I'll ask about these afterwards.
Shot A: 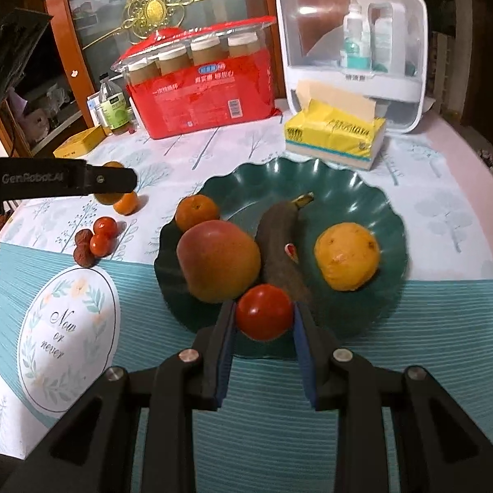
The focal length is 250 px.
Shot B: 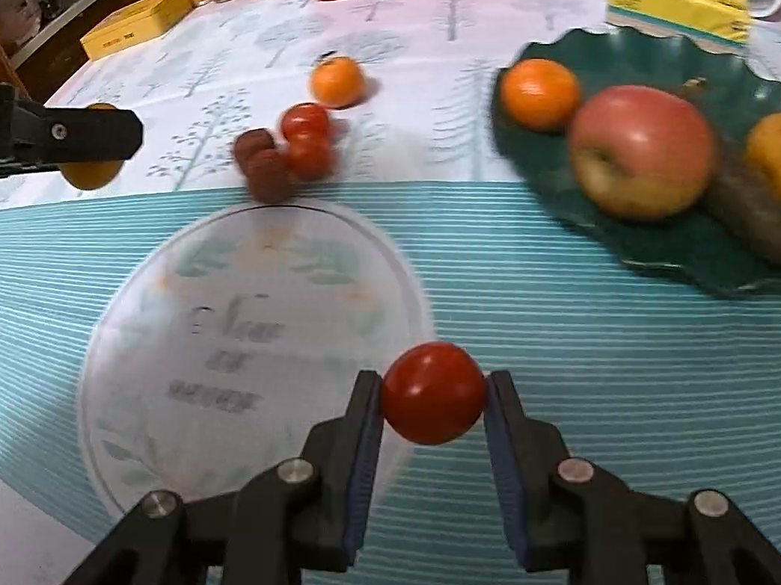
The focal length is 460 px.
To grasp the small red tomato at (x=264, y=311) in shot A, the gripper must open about 2.8 cm.
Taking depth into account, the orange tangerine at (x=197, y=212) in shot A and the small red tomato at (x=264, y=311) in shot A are 16.1 cm apart.
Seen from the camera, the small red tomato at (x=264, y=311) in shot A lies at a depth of 10.7 cm.
